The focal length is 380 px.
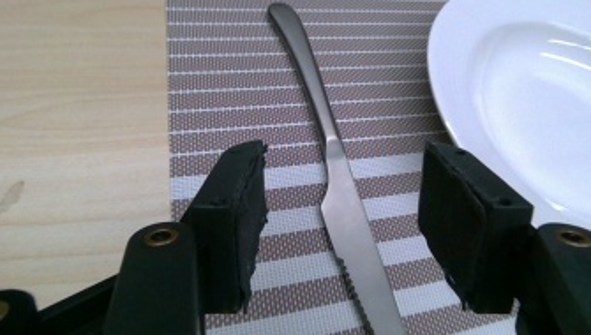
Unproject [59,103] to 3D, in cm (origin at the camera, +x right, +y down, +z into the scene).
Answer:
(-11.6, -3.2, 19.1)

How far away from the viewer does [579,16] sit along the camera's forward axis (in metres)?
0.25

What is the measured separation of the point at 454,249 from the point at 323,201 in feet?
0.34

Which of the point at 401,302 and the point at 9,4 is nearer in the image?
the point at 401,302

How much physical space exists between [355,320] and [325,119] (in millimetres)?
100

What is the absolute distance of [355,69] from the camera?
0.763 feet

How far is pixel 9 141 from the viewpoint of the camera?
0.18 meters

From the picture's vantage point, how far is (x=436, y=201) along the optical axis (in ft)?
0.31

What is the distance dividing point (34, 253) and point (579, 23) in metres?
0.34

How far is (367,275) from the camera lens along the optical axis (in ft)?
0.56

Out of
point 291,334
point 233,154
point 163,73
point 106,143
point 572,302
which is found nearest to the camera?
point 572,302

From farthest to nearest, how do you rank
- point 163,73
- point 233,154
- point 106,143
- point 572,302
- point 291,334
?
point 163,73
point 106,143
point 291,334
point 233,154
point 572,302

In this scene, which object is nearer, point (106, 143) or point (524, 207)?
point (524, 207)

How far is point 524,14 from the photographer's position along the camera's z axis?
242 mm

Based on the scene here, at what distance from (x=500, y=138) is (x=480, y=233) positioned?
0.540ft

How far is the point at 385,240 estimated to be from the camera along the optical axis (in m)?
0.18

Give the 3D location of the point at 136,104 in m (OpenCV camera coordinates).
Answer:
(-0.081, -0.032, 0.197)

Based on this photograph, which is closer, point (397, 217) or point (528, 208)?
point (528, 208)

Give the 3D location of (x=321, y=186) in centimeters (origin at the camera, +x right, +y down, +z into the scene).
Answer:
(1.4, 0.9, 19.2)

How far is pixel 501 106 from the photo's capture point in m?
0.23

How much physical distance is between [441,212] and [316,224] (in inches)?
3.74

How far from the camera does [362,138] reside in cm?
20.9

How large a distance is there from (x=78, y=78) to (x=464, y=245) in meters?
0.20
